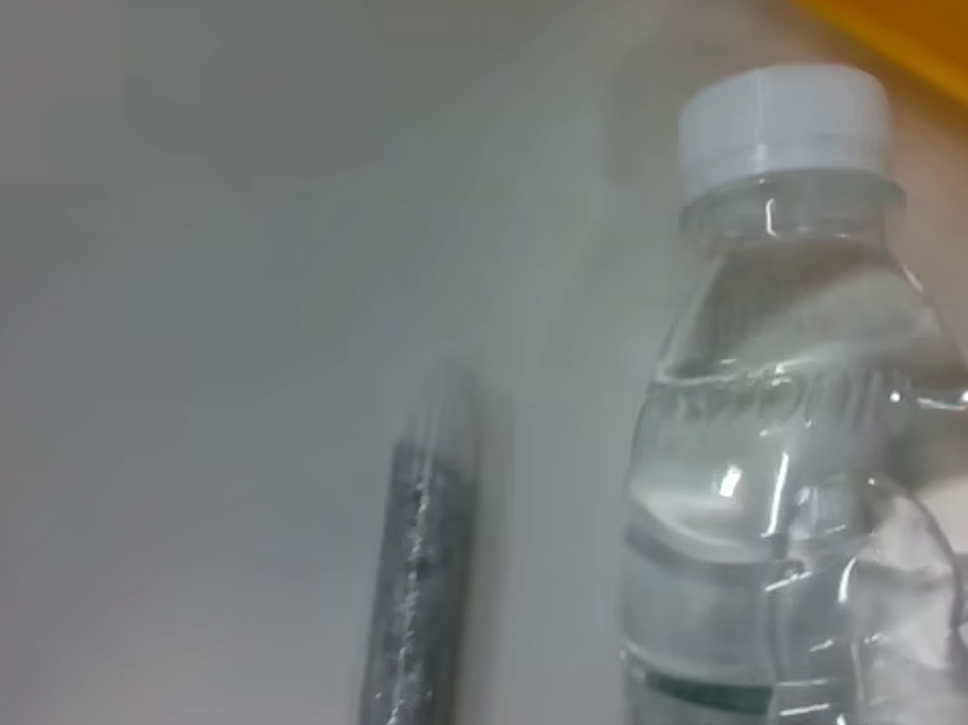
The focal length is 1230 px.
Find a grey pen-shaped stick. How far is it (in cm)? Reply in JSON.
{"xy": [417, 591], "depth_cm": 20.7}
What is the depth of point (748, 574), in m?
0.160
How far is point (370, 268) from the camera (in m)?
0.228
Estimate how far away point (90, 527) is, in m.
0.223
